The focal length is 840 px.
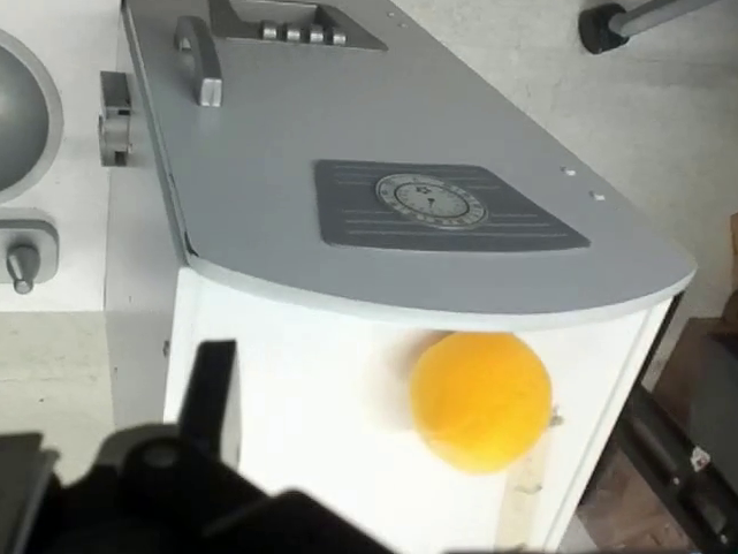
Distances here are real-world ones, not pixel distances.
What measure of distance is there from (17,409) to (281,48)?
0.958 m

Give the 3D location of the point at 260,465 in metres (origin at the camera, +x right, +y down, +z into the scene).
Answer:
(-0.055, 0.096, 0.426)

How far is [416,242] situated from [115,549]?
0.295 metres

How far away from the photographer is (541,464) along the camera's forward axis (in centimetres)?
48.9

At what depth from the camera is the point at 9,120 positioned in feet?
2.266

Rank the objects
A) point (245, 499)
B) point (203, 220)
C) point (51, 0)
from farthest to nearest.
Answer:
point (51, 0), point (203, 220), point (245, 499)

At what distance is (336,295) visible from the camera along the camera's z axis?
0.345 m

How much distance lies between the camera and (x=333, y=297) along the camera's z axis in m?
0.344

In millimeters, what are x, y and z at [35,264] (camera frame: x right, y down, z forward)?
(-288, -11, 712)

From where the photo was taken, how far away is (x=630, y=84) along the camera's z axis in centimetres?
141.5

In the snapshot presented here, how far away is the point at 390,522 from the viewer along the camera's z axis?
0.478 meters

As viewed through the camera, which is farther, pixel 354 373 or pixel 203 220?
pixel 354 373

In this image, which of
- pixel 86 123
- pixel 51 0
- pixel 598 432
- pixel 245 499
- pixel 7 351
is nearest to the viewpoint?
pixel 245 499

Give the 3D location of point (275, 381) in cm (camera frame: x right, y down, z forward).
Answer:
(-4.4, 5.0, 39.8)

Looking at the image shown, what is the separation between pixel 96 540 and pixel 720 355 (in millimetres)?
113

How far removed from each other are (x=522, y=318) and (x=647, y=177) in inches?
50.18

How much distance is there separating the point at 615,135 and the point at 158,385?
121.8cm

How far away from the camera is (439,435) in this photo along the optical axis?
38.9 centimetres

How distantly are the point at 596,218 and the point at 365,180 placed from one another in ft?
0.413

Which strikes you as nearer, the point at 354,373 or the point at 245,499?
the point at 245,499

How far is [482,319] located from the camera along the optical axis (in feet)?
1.167

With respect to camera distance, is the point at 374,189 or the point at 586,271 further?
the point at 374,189

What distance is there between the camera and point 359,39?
0.678 meters
